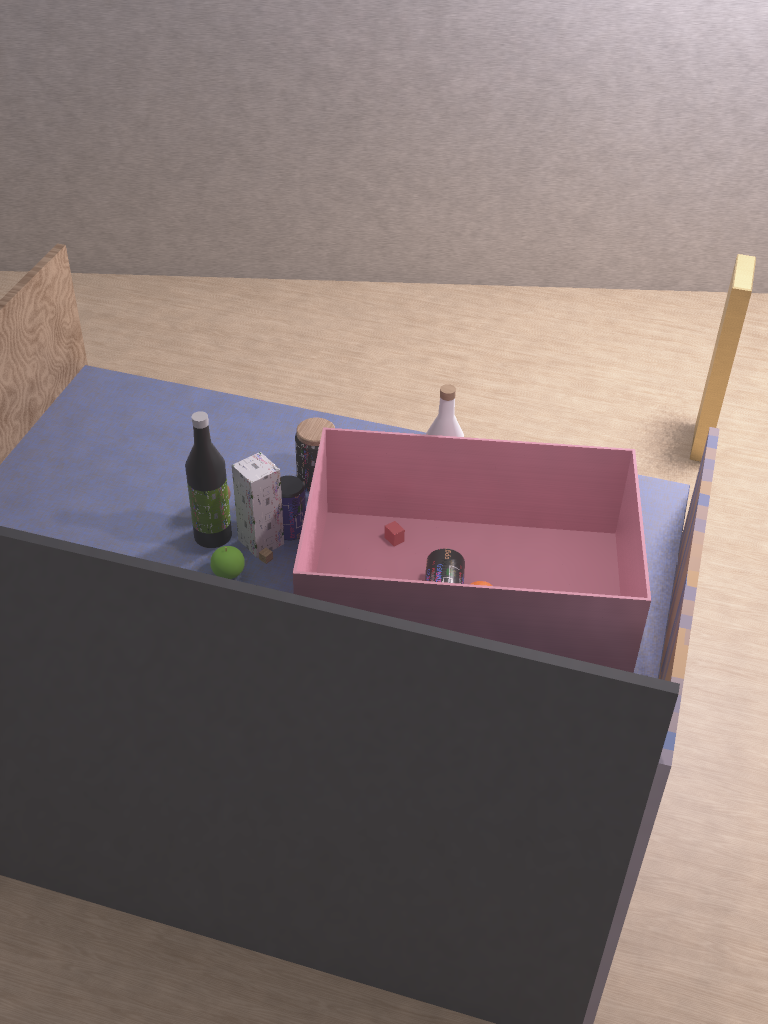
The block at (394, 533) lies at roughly 2.33m from the camera.
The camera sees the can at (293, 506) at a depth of 2.30m.
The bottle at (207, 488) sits 2.24m from the camera.
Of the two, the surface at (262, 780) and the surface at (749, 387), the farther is the surface at (749, 387).
